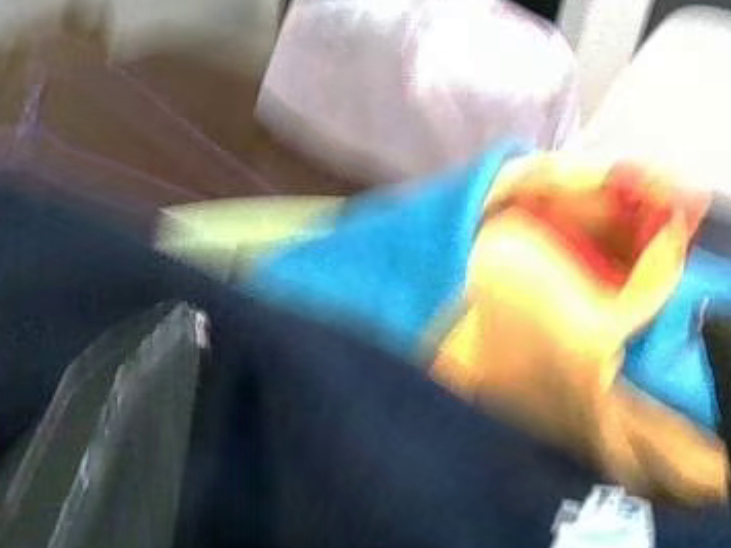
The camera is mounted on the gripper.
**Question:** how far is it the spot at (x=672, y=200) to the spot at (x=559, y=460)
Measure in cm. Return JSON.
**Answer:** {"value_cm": 9.2}

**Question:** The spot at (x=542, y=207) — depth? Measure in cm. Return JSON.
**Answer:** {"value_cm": 25.5}

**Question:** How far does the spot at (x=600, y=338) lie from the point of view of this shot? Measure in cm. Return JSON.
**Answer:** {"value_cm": 18.9}

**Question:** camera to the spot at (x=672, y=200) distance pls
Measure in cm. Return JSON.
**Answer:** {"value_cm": 22.3}

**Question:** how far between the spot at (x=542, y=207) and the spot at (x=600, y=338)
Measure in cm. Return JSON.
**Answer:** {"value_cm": 7.5}

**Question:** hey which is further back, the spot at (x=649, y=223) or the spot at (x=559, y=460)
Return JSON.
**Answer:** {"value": "spot at (x=649, y=223)"}

